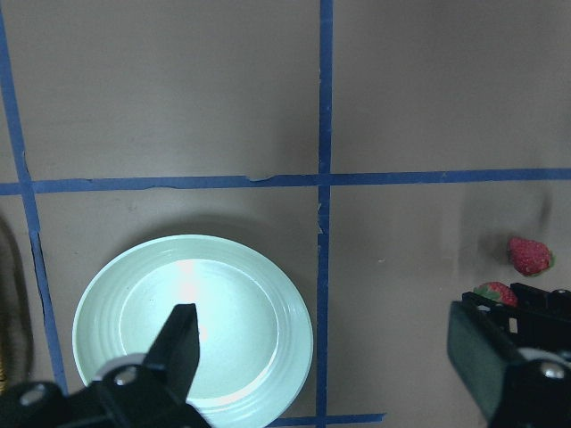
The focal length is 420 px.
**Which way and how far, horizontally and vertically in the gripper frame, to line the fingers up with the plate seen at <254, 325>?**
4.9 centimetres left / 10.0 centimetres down

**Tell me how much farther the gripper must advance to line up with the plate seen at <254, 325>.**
18.8 centimetres

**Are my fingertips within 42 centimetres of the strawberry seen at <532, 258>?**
Yep

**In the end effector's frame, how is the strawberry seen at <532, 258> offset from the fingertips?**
18.2 centimetres right / 3.7 centimetres down / 18.5 centimetres forward

